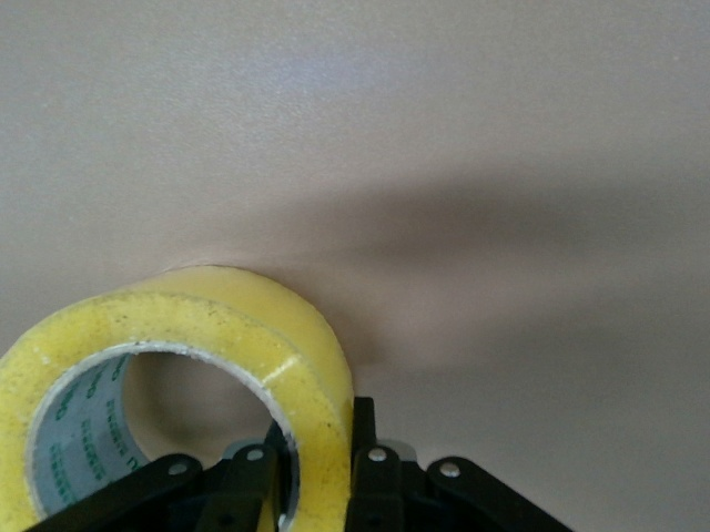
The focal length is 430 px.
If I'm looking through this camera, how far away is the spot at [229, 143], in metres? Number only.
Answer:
0.154
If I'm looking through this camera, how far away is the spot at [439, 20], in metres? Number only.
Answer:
0.138
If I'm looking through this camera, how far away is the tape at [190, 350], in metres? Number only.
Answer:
0.117
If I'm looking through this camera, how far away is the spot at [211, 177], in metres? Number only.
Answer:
0.158
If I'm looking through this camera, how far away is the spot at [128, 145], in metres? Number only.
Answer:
0.158
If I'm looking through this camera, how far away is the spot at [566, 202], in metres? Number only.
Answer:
0.146
